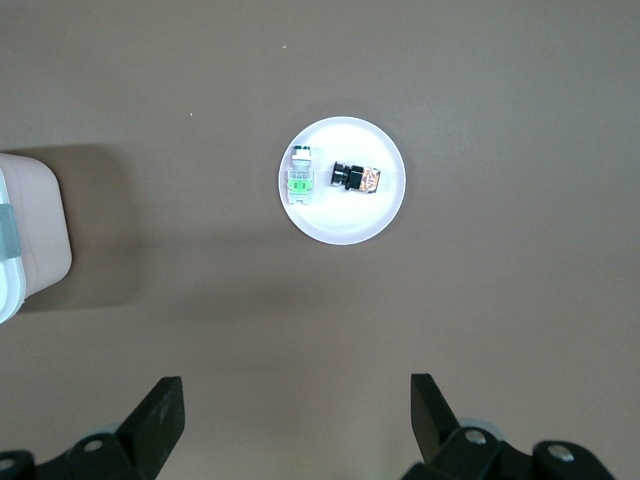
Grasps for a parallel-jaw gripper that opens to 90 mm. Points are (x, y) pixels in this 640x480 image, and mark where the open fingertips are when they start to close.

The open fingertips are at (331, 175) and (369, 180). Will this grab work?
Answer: No

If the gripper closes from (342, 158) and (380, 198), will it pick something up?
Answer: No

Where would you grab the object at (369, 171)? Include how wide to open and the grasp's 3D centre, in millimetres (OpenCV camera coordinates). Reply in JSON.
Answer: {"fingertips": [[351, 198], [358, 158]], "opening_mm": 60, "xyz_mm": [48, -93, 575]}

